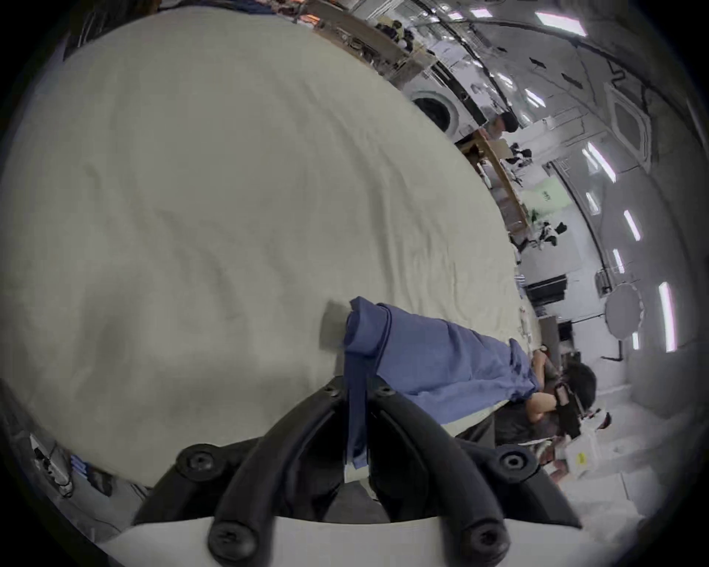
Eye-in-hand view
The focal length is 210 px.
In this picture, how far from the camera is the point at (292,182)? Measure in inches.
6.2 inches
In this picture, how far from the camera is the point at (416,189)? Measure in inches.
12.2 inches
In this picture, how far from the camera is the point at (426,171)? Measure in inches.
14.9 inches
In this picture, how far from the camera is the point at (468,159)? Measure in inches.
72.7 inches
In this picture, how far from the camera is the point at (410,206)? Measure in inches.
11.0 inches
In this picture, how far from the camera is the point at (213,266)? Measure in inches.
4.1 inches
Depth of the point at (485,119) from the viewer? Measure in inches.
38.9 inches
